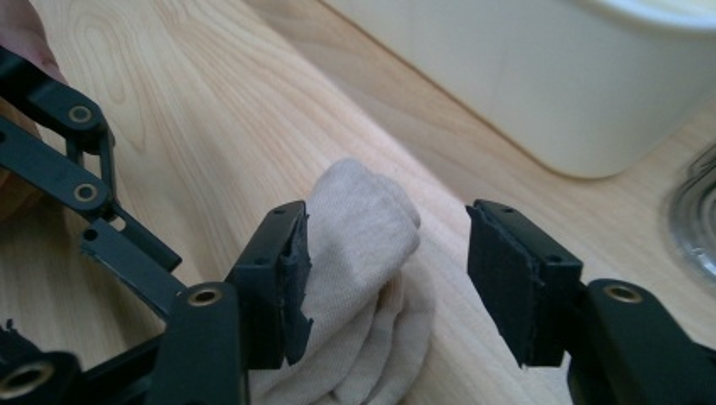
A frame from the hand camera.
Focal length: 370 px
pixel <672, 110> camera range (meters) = 0.126
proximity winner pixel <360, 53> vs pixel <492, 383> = pixel <492, 383>
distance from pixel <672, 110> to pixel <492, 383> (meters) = 0.112
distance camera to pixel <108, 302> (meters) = 0.149
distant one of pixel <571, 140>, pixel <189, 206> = pixel <189, 206>
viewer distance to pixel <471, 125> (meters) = 0.183
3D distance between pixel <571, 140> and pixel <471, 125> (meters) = 0.050
